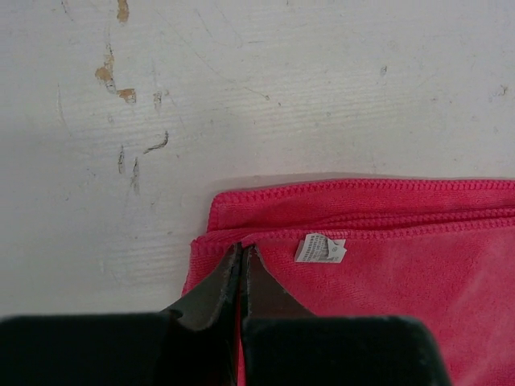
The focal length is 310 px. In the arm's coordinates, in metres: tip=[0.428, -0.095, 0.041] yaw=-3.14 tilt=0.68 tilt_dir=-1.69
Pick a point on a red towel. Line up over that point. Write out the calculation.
Red towel: at (430, 244)
Spot straight below the gripper: (243, 238)
Offset right in the picture: about 0.108 m
Offset up in the picture: about -0.009 m
Picture right, in the arm's axes = (cos(yaw), sin(yaw)) = (cos(-3.14), sin(-3.14)) = (-1.000, -0.002)
Picture up, in the arm's axes = (-sin(yaw), cos(yaw)) = (0.002, -1.000)
Move = offset right * picture right + offset up * picture up = 0.108 * (-1.000, -0.002) + (-0.009) * (0.002, -1.000) = (-0.108, 0.009) m
Target = tip + move = (0.428, -0.095) + (-0.108, 0.009) = (0.320, -0.086) m
Distance to move = sqrt((-0.108)^2 + 0.009^2) = 0.108 m
Lined up already (within 0.02 m)? 0.108 >= 0.02, so no
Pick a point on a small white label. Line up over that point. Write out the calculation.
Small white label: at (317, 248)
Spot straight below the gripper: (243, 238)
Offset right in the picture: about 0.040 m
Offset up in the picture: about -0.007 m
Picture right, in the arm's axes = (cos(yaw), sin(yaw)) = (cos(-3.14), sin(-3.14)) = (-1.000, -0.002)
Picture up, in the arm's axes = (-sin(yaw), cos(yaw)) = (0.002, -1.000)
Move = offset right * picture right + offset up * picture up = 0.040 * (-1.000, -0.002) + (-0.007) * (0.002, -1.000) = (-0.040, 0.007) m
Target = tip + move = (0.428, -0.095) + (-0.040, 0.007) = (0.388, -0.088) m
Distance to move = sqrt((-0.040)^2 + 0.007^2) = 0.041 m
Lined up already (within 0.02 m)? 0.041 >= 0.02, so no
